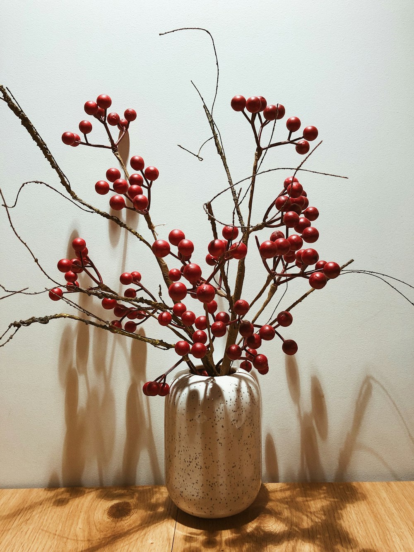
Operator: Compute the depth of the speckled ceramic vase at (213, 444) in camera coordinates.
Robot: Depth: 869 mm.
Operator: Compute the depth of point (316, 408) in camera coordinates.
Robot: Depth: 1018 mm.
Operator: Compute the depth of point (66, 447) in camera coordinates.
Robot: Depth: 1020 mm.
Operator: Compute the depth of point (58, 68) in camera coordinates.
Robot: Depth: 1005 mm.
